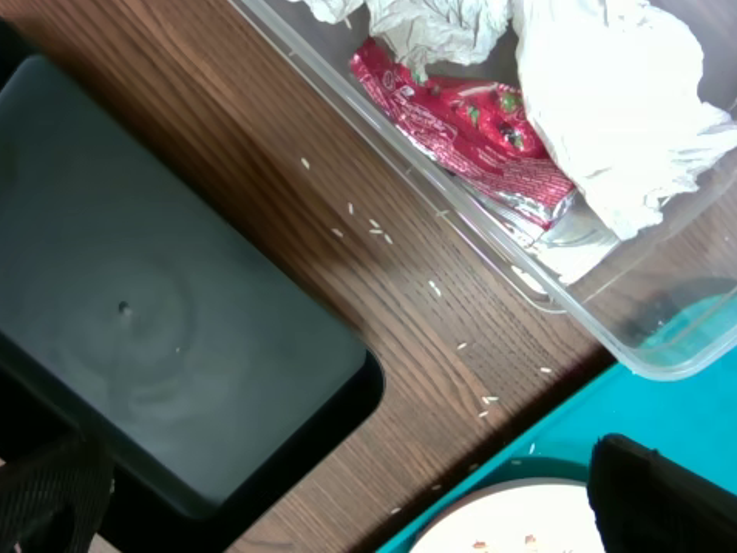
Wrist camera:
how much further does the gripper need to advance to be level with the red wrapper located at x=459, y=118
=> 17 centimeters in the pointing direction.
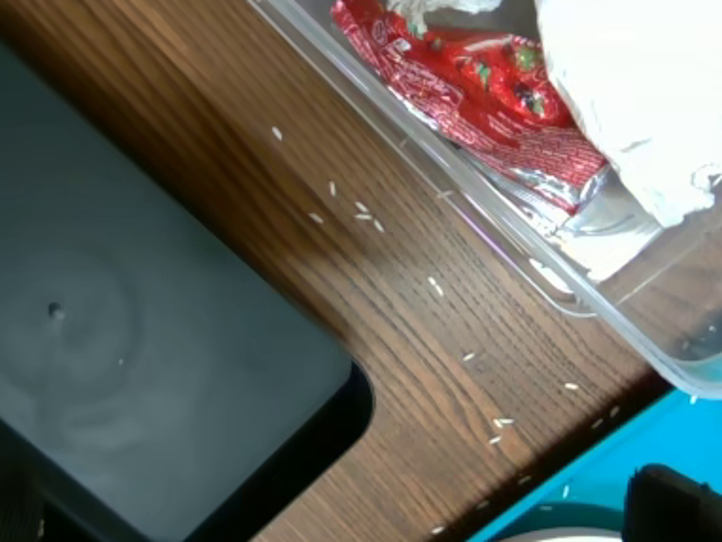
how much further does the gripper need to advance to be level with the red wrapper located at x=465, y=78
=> 17 centimeters in the pointing direction.
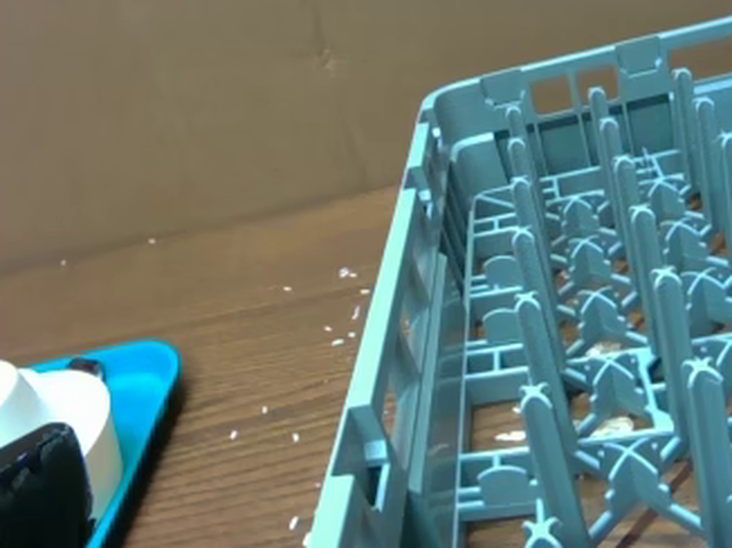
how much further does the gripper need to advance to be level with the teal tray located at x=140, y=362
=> 31 centimeters in the pointing direction.
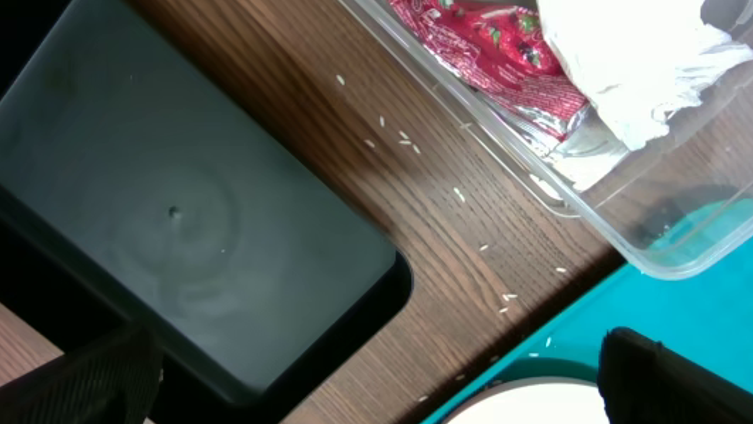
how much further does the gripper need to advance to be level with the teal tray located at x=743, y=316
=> 15 centimeters in the pointing direction.
